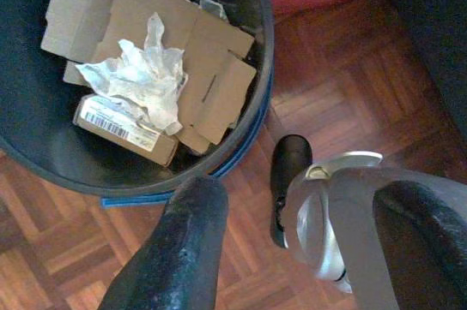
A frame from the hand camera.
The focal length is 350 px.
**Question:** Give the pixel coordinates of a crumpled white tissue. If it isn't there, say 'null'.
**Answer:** [130, 68]

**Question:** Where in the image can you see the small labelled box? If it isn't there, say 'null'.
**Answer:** [124, 128]

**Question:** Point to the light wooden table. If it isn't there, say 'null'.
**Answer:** null

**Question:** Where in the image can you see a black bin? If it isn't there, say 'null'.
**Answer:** [262, 66]

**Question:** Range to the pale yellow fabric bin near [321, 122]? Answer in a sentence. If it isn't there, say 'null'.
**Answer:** null

